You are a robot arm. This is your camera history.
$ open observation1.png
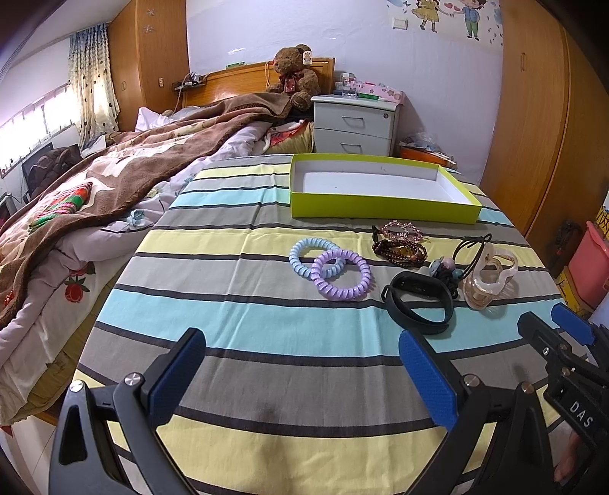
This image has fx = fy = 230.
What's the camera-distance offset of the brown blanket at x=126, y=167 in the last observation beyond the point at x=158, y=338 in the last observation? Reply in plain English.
About 44.2 centimetres further away.
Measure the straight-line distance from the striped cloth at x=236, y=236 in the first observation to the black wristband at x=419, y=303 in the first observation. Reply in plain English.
The distance is about 20.2 centimetres.
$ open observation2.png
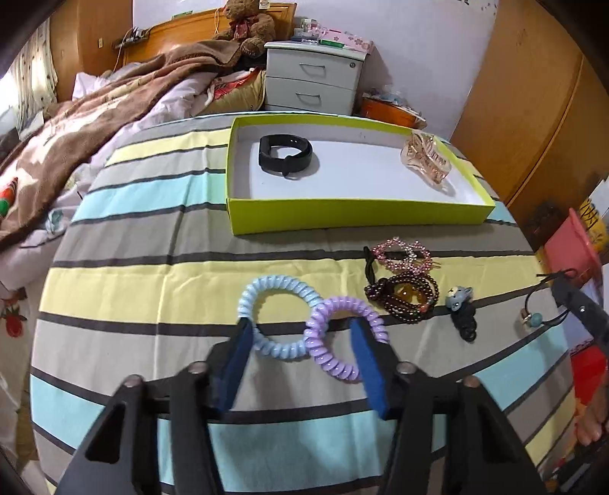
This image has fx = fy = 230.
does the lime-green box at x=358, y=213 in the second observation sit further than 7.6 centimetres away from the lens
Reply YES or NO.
YES.
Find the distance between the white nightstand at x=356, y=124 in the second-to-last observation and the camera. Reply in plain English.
I'd say 92.6 centimetres.
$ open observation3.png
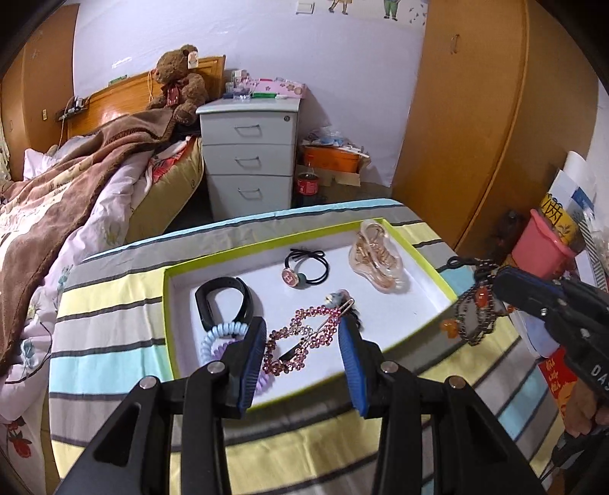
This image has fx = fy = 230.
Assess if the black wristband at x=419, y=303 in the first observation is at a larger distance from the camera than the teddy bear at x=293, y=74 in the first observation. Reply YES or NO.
NO.
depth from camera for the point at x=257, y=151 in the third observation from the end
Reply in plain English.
82.7 centimetres.
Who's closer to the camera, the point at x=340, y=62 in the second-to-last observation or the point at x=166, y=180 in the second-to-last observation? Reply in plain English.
Going with the point at x=166, y=180 in the second-to-last observation.
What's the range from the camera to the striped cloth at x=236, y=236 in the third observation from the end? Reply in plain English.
Depth: 25.7 centimetres.
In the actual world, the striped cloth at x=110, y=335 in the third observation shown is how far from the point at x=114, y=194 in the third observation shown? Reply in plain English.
Close to 46.7 centimetres.
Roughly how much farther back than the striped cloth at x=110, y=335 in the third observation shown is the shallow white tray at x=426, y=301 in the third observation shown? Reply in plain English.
Roughly 6.9 centimetres farther from the camera.
